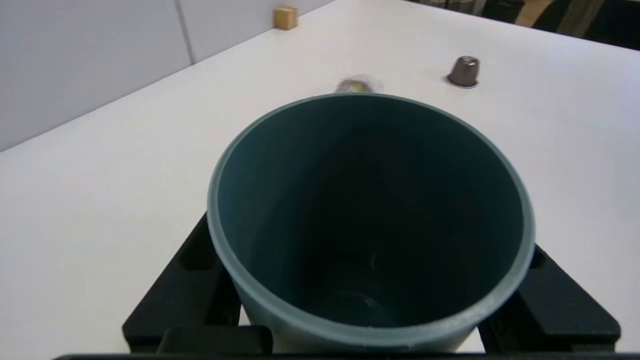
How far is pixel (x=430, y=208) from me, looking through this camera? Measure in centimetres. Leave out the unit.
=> 11
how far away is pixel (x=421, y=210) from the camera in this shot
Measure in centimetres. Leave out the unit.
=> 11
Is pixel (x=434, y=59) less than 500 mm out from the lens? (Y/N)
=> Y
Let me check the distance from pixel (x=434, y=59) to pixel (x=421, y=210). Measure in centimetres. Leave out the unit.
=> 37
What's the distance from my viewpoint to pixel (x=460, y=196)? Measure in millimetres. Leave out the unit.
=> 95
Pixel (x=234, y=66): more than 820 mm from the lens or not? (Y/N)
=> N
